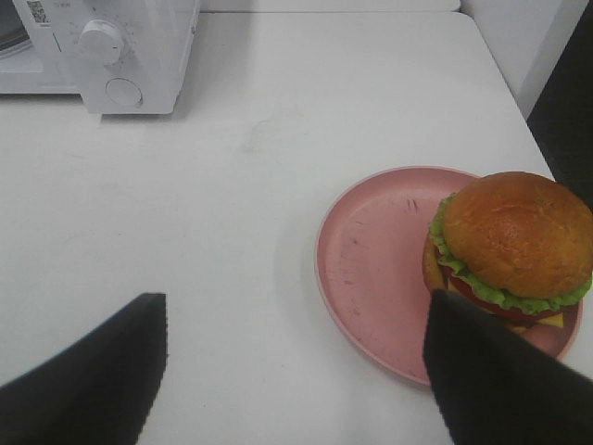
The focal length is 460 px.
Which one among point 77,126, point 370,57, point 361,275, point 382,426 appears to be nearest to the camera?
point 382,426

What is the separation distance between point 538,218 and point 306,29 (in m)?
0.447

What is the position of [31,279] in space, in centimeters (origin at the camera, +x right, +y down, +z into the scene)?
(-22.2, 6.3, 39.2)

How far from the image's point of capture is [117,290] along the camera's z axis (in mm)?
385

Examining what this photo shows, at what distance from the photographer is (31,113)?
52.2 cm

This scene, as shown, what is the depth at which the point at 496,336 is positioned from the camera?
9.2 cm

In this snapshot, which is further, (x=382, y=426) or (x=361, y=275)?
(x=361, y=275)

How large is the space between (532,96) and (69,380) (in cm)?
60.5

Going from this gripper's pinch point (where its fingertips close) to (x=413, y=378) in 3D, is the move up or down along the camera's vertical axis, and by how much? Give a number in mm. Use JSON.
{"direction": "down", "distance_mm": 90}

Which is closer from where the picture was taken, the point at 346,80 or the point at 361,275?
the point at 361,275

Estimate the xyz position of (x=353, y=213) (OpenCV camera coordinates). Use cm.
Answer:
(5.3, 0.9, 43.0)

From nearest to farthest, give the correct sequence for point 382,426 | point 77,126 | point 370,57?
point 382,426 → point 77,126 → point 370,57

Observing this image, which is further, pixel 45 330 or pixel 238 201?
pixel 238 201

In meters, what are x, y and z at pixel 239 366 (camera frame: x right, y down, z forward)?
(-0.042, 0.120, 0.343)

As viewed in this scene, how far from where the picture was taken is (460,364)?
10.0 cm

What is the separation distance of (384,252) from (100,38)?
12.37 inches

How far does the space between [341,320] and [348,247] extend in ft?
0.232

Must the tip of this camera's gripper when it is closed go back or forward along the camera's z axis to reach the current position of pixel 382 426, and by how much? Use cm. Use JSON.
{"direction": "forward", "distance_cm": 19.6}

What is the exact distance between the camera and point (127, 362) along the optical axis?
9.3cm

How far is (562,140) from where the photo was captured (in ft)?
4.835

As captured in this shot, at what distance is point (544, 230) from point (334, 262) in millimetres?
163

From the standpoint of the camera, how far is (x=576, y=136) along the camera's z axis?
1479 millimetres

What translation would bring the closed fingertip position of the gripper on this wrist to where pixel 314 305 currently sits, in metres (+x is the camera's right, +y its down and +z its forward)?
(0.015, 0.051, 0.255)

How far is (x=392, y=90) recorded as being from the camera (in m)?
0.560

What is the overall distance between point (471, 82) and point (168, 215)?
397 millimetres

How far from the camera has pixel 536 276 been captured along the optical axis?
29.5cm

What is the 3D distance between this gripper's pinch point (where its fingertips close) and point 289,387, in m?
0.236
